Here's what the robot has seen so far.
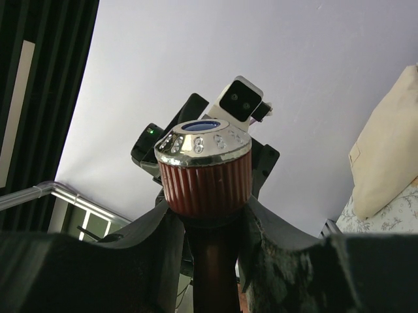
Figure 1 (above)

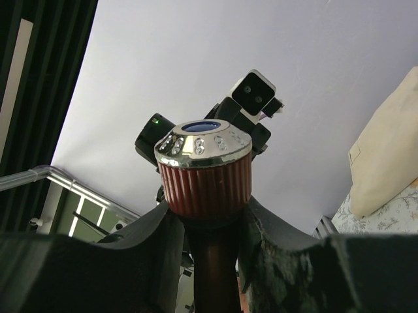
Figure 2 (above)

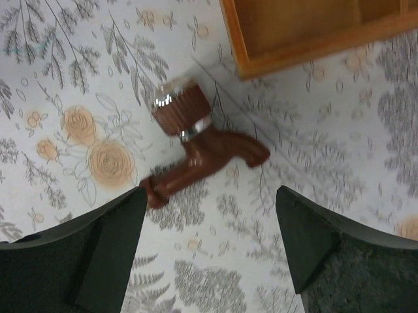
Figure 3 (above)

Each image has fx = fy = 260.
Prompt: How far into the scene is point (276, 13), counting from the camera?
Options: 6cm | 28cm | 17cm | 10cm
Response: 17cm

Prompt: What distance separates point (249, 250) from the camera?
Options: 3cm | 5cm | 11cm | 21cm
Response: 21cm

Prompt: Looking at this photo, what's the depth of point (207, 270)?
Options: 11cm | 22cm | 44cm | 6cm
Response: 22cm

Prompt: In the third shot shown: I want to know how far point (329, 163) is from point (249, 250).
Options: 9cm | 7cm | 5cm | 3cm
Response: 9cm

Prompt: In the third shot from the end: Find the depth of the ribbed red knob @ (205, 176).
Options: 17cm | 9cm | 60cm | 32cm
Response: 9cm

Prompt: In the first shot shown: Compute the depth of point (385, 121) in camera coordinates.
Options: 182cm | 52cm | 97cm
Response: 52cm

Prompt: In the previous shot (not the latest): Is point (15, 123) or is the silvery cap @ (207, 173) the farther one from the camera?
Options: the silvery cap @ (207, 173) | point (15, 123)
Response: point (15, 123)

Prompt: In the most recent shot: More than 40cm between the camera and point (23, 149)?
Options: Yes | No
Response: No

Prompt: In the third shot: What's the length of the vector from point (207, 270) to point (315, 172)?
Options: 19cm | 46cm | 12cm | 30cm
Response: 12cm

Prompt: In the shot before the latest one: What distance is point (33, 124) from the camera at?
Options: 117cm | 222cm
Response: 222cm

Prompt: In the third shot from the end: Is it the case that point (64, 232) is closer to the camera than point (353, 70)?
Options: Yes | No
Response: No

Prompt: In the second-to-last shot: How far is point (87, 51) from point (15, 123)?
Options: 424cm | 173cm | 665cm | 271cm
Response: 173cm

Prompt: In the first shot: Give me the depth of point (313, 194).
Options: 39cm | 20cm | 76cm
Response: 76cm

